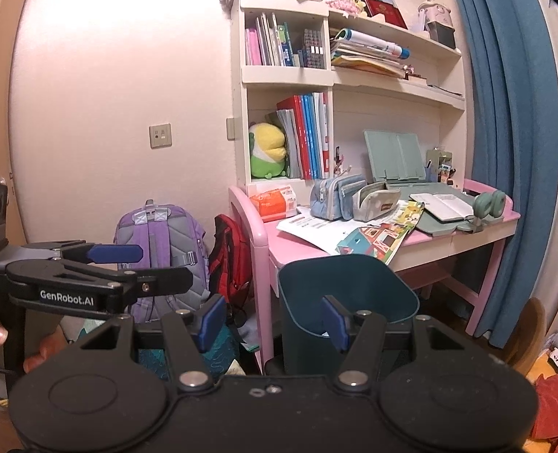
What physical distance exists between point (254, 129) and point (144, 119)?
0.435 meters

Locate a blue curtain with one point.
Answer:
(512,136)

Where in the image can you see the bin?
(345, 298)

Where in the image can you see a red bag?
(229,259)

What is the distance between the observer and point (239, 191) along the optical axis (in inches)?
33.78

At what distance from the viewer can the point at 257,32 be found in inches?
28.73

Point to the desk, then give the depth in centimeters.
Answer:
(425, 244), 67.1 centimeters

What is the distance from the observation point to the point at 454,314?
132.3 cm

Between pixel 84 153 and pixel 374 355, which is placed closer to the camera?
pixel 374 355

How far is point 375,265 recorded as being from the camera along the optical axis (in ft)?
1.779

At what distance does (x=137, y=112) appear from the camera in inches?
34.23

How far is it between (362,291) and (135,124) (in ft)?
3.150

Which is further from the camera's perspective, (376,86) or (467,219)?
(376,86)

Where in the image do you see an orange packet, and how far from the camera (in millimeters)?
(272,204), 785 millimeters

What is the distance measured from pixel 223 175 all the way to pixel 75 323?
3.465 feet

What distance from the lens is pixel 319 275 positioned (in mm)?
559

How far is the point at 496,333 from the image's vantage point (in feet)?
3.288

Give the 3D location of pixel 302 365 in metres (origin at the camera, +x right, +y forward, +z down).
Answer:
(0.039, 0.406, 0.230)

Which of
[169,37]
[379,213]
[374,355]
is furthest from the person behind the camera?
[169,37]

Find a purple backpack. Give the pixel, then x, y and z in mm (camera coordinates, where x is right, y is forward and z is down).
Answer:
[160,259], at (-415, 883, 112)

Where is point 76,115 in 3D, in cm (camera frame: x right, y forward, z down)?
(-80.1, 78.5, -45.3)

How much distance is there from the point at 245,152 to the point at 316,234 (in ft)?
1.261

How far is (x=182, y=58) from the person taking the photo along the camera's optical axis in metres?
0.852
